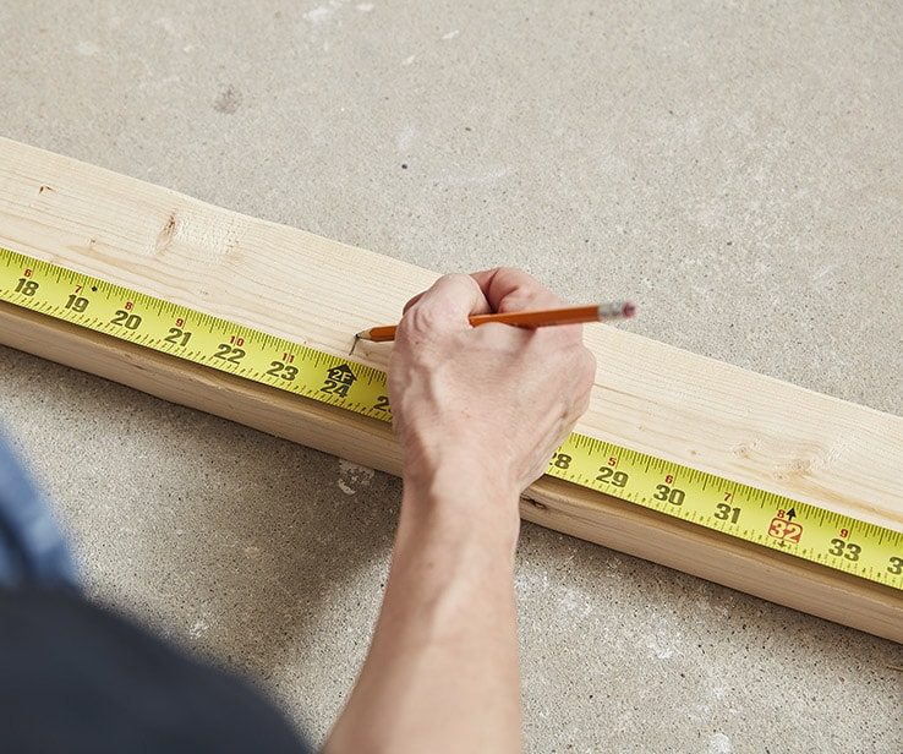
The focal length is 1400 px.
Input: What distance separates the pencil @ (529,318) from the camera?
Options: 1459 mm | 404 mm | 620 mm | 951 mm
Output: 620 mm
